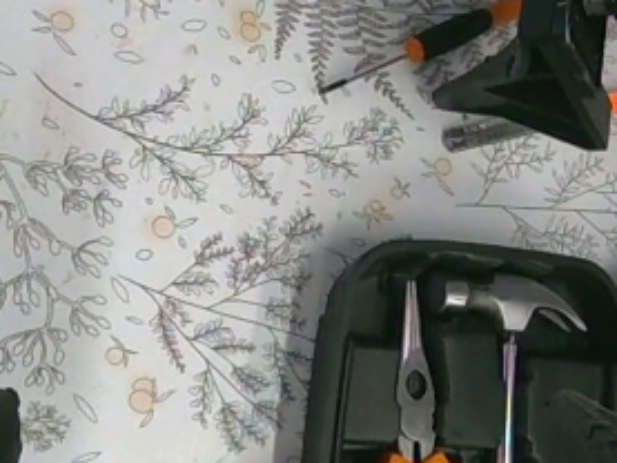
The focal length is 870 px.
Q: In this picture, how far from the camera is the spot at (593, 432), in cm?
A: It's roughly 12 cm from the lens.
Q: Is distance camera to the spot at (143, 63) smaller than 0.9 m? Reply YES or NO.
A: YES
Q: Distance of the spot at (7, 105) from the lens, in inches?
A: 13 in or so.
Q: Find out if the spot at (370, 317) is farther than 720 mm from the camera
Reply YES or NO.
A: NO
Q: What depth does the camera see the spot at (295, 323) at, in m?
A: Somewhere near 0.36 m.
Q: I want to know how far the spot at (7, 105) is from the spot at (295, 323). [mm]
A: About 142 mm apart.
